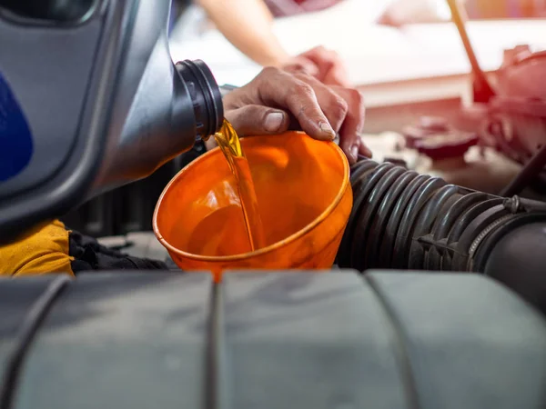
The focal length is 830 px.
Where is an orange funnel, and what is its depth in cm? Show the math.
Position in the image: (282, 204)
Edges: (155, 230), (349, 186)
Size in pixels = √((349 − 155)² + (230 − 186)²) = 199 px
True size ≈ 15.0 cm
Depth = focal length × true size ÷ size in pixels = 830 × 15.0 ÷ 199 = 62.6 cm
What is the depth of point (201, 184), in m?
0.627
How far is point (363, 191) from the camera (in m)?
0.640
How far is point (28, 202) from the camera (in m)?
0.452
